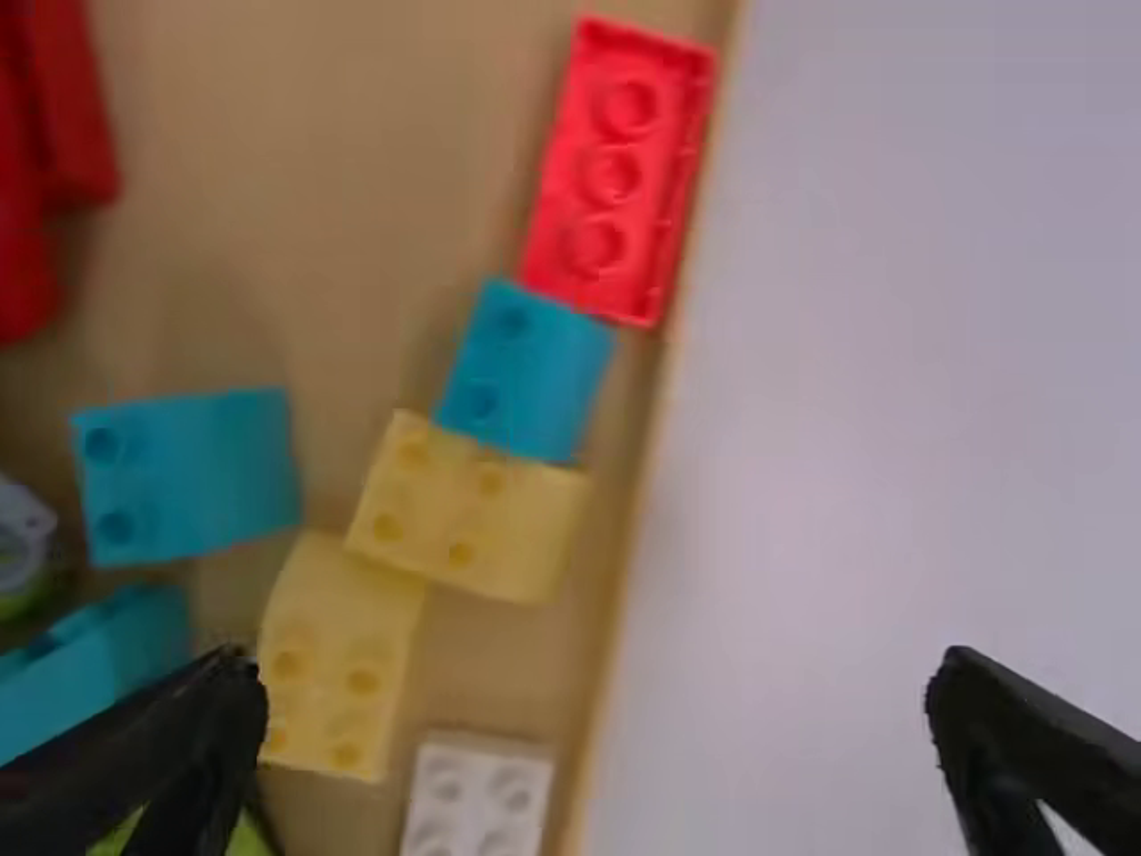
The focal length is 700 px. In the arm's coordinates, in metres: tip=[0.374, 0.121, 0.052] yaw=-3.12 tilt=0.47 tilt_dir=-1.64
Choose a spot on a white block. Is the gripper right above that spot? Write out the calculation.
White block: pixel (482, 789)
Where the gripper would land: (574, 575)
Offset right in the image ≈ -0.022 m
Offset up in the image ≈ -0.050 m
Image right, in the arm's axes = (cos(yaw), sin(yaw)) = (cos(-3.12), sin(-3.12)) = (-1.000, -0.022)
Image up, in the arm's axes = (-sin(yaw), cos(yaw)) = (0.022, -1.000)
Move = offset right × image right + offset up × image up = -0.022 × (-1.000, -0.022) + (-0.050) × (0.022, -1.000) = (0.021, 0.050) m
Goal = tip + move = (0.374, 0.121) + (0.021, 0.050) = (0.395, 0.171) m
Length of the move = √(0.021² + 0.050²) = 0.054 m
Lined up (within 0.02 m)? 0.054 ≥ 0.02, so no
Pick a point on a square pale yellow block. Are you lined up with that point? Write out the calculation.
Square pale yellow block: pixel (466, 516)
Where the gripper would land: (574, 575)
Offset right in the image ≈ -0.024 m
Offset up in the image ≈ 0.018 m
Image right, in the arm's axes = (cos(yaw), sin(yaw)) = (cos(-3.12), sin(-3.12)) = (-1.000, -0.022)
Image up, in the arm's axes = (-sin(yaw), cos(yaw)) = (0.022, -1.000)
Move = offset right × image right + offset up × image up = -0.024 × (-1.000, -0.022) + 0.018 × (0.022, -1.000) = (0.024, -0.017) m
Goal = tip + move = (0.374, 0.121) + (0.024, -0.017) = (0.398, 0.104) m
Length of the move = √(0.024² + (-0.017)²) = 0.029 m
Lined up (within 0.02 m)? 0.029 ≥ 0.02, so no
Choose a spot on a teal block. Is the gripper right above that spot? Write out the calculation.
Teal block: pixel (532, 361)
Where the gripper would land: (574, 575)
Offset right in the image ≈ -0.009 m
Offset up in the image ≈ 0.050 m
Image right, in the arm's axes = (cos(yaw), sin(yaw)) = (cos(-3.12), sin(-3.12)) = (-1.000, -0.022)
Image up, in the arm's axes = (-sin(yaw), cos(yaw)) = (0.022, -1.000)
Move = offset right × image right + offset up × image up = -0.009 × (-1.000, -0.022) + 0.050 × (0.022, -1.000) = (0.010, -0.050) m
Goal = tip + move = (0.374, 0.121) + (0.010, -0.050) = (0.384, 0.071) m
Length of the move = √(0.010² + (-0.050)²) = 0.051 m
Lined up (within 0.02 m)? 0.051 ≥ 0.02, so no
